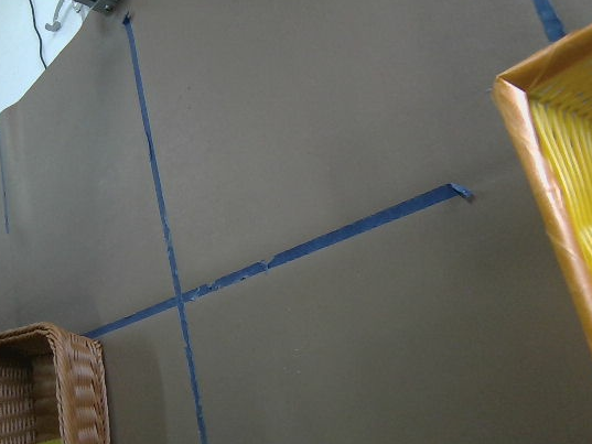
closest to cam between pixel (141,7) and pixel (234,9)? pixel (234,9)
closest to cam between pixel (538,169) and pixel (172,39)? pixel (538,169)
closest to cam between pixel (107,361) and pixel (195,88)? pixel (195,88)
